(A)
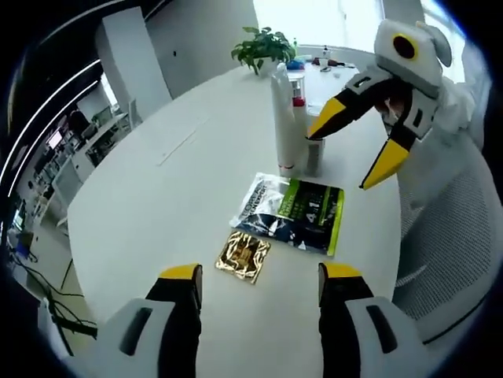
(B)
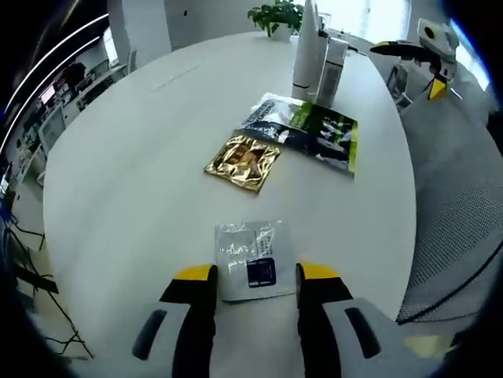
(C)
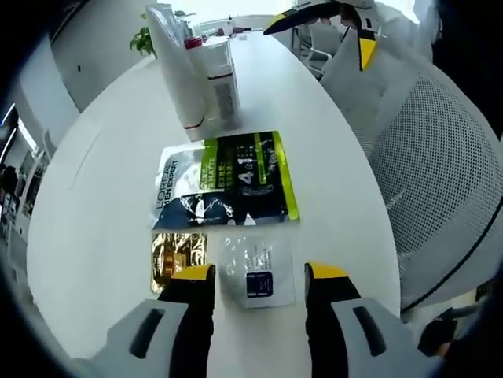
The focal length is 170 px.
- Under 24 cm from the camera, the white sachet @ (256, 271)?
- yes
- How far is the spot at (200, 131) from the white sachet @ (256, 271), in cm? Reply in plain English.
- Just about 16.8 cm.
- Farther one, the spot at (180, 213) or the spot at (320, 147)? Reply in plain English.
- The spot at (320, 147) is the farther one.
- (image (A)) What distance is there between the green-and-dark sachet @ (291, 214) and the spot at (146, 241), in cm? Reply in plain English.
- 27.1 cm
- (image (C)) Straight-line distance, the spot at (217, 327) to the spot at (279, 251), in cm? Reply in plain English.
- Roughly 9.1 cm in a straight line.
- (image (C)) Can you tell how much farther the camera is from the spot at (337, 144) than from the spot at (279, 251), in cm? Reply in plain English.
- 6.0 cm, approximately.
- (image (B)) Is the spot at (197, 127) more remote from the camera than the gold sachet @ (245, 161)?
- yes
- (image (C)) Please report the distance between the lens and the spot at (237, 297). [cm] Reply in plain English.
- Its depth is about 12.1 cm.
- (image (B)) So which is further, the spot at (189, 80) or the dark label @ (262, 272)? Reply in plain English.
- The spot at (189, 80) is the farther one.
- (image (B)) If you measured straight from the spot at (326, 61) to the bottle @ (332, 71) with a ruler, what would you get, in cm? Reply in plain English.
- It's about 1.7 cm.
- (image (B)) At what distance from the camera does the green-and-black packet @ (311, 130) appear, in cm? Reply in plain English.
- Around 19.8 cm.
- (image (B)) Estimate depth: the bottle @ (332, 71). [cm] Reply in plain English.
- 18.0 cm.
